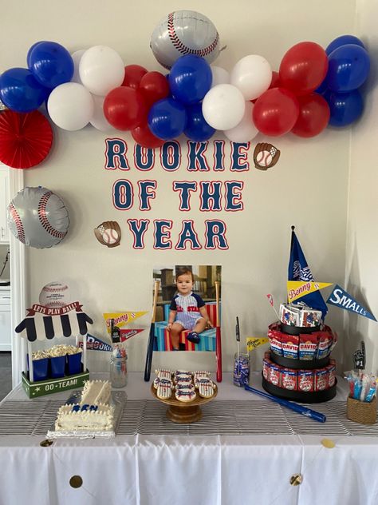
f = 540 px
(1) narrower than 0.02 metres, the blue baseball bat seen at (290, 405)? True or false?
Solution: false
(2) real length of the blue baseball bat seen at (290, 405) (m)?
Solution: 0.44
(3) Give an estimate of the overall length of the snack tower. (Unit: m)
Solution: 0.52
